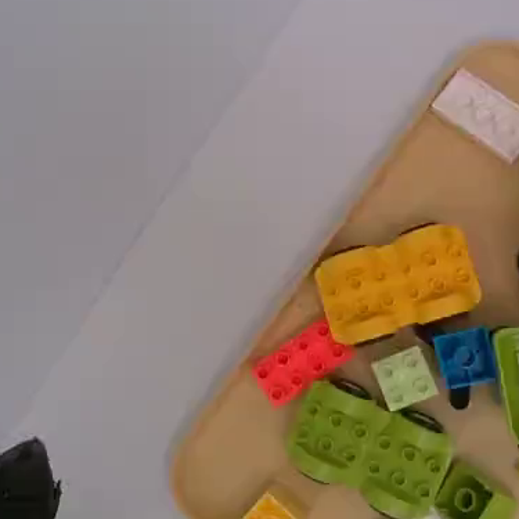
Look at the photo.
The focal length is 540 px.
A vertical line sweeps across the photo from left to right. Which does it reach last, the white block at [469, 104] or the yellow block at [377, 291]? The white block
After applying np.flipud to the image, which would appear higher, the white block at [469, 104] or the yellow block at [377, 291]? The yellow block
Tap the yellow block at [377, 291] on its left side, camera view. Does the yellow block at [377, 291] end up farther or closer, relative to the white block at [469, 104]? Closer
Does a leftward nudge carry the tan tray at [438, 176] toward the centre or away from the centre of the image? Toward the centre
